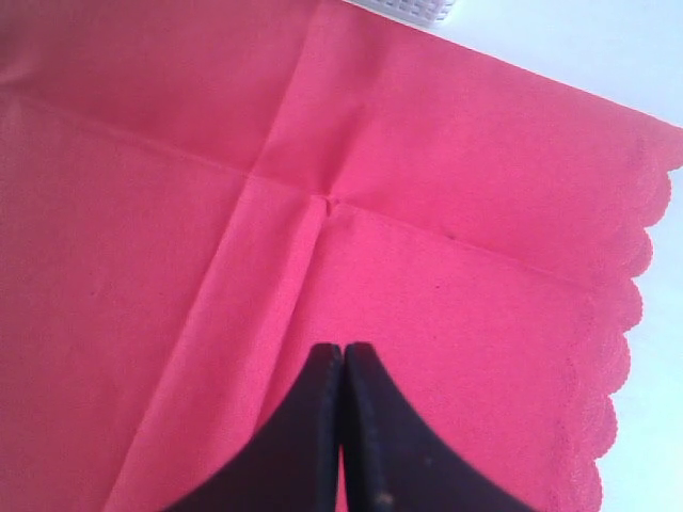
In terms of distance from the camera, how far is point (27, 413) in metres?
0.271

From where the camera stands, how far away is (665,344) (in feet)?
1.037

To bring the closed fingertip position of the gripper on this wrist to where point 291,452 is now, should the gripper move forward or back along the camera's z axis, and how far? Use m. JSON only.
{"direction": "back", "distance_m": 0.046}

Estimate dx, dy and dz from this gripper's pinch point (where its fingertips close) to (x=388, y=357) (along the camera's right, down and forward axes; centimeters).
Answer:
(2.7, 3.6, 17.7)

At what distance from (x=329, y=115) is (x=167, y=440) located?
0.205 m

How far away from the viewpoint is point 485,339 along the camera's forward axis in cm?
30.5

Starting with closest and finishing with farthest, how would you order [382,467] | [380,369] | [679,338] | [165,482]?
[382,467] < [380,369] < [165,482] < [679,338]

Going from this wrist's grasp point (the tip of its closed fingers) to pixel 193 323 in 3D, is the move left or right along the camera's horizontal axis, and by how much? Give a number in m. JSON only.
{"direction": "left", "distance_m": 0.081}

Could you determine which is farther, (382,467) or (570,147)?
(570,147)

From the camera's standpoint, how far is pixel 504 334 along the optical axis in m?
0.307

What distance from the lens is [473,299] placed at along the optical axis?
0.310 metres

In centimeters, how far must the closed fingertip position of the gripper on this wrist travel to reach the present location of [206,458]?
18.7

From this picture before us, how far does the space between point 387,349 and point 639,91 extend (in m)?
0.244

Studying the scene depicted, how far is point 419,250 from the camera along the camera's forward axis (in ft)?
1.030

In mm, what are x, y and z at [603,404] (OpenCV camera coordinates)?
(151, 97, 304)

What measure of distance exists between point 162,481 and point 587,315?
25.3cm

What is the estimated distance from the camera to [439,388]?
295mm

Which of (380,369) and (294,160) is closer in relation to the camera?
(380,369)

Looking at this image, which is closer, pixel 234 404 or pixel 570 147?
pixel 234 404

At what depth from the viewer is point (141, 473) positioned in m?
0.269

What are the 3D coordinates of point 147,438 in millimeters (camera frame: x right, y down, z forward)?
(-98, 105, 272)

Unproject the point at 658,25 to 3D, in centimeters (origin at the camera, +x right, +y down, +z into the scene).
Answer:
(22.4, -14.7, 37.2)

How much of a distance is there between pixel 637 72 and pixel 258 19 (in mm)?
256

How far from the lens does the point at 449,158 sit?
0.327 meters

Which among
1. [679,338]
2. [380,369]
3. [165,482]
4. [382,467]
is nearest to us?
[382,467]

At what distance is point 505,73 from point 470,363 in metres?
0.186

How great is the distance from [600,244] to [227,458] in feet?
0.816
